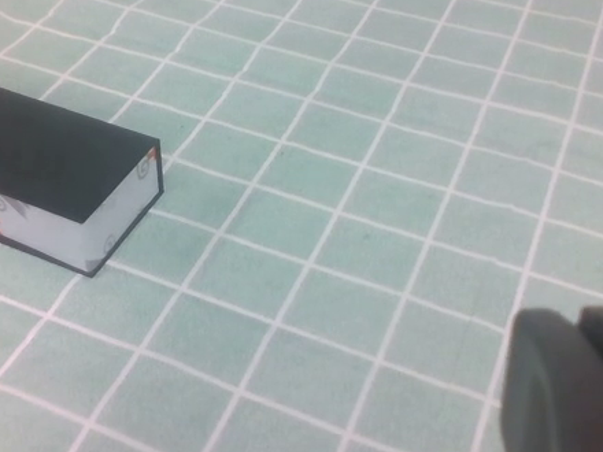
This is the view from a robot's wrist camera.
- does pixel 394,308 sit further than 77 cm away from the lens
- Nope
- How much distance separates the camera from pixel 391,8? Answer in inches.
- It's 23.8 in away.
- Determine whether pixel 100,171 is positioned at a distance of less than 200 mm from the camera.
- Nope
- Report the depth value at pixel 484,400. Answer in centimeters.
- Pixel 484,400 sits about 36.8 cm away.
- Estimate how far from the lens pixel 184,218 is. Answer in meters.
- Around 0.440 m.
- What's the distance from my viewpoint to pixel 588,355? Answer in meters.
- It's about 0.096 m away.
